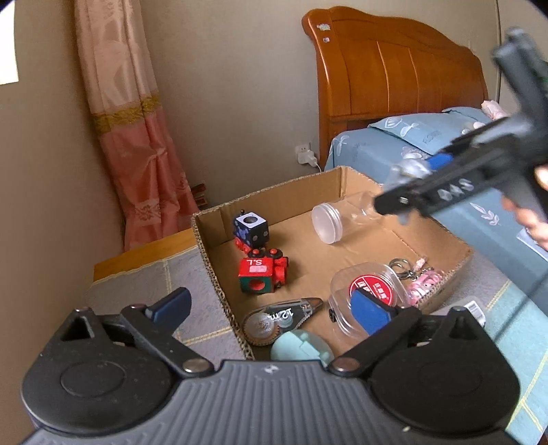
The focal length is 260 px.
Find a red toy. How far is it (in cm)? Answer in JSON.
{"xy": [263, 271], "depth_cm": 26.5}
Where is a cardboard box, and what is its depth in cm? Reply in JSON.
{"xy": [286, 204], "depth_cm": 37.8}
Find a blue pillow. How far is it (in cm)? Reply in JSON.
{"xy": [431, 131], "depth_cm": 85.9}
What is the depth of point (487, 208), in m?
0.555
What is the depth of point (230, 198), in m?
1.264
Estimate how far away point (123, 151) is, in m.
0.655
